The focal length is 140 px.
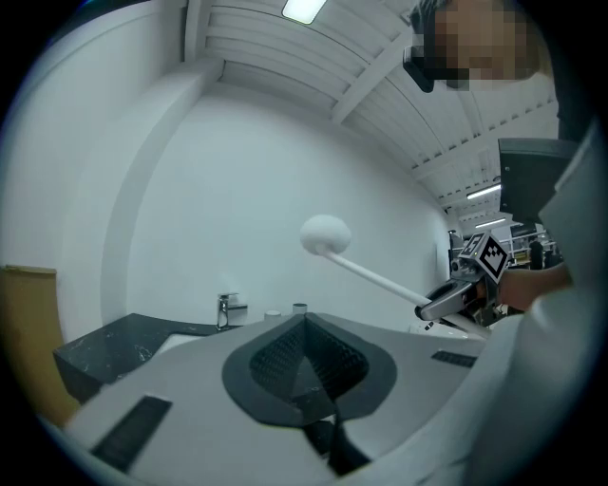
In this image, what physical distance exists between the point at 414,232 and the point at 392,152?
1447mm

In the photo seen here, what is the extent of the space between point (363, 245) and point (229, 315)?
116.3 cm

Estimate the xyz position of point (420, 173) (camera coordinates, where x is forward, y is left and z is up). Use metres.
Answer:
(2.222, -2.317, 1.395)

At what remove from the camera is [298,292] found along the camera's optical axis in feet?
2.910

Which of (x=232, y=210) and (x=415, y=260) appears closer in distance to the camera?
(x=232, y=210)

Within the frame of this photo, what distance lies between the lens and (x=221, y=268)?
0.709 metres

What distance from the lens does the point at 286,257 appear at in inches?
35.05

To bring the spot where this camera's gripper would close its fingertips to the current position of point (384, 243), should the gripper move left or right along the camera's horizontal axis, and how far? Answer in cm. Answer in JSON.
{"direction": "right", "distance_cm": 85.1}

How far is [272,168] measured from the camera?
949 millimetres

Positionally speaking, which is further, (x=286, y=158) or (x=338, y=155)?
(x=338, y=155)

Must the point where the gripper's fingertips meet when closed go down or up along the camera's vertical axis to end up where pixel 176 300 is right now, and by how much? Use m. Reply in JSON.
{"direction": "down", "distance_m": 0.242}

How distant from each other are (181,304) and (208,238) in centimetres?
37.8

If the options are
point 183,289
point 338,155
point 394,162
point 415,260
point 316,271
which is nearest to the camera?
point 183,289

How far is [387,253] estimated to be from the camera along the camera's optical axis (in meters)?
1.410

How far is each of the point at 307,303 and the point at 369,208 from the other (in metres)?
1.114

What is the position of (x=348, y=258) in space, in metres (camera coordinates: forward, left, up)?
(1.129, -0.360, -0.126)

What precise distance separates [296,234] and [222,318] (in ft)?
2.140

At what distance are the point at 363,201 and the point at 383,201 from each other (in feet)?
1.339

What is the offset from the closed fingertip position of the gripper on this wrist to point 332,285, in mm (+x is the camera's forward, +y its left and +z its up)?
(903, -198, -255)

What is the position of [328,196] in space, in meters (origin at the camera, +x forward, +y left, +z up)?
(1.144, -0.202, 0.383)

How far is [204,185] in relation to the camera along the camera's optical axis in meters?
0.722

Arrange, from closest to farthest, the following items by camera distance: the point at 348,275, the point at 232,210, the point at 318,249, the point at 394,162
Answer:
the point at 318,249, the point at 232,210, the point at 348,275, the point at 394,162

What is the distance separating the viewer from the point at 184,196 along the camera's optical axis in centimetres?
66.0

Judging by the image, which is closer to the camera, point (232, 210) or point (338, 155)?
point (232, 210)

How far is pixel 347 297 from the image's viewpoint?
1.060m

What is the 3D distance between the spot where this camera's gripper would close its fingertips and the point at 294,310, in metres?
0.703

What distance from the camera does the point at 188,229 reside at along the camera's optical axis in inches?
25.71
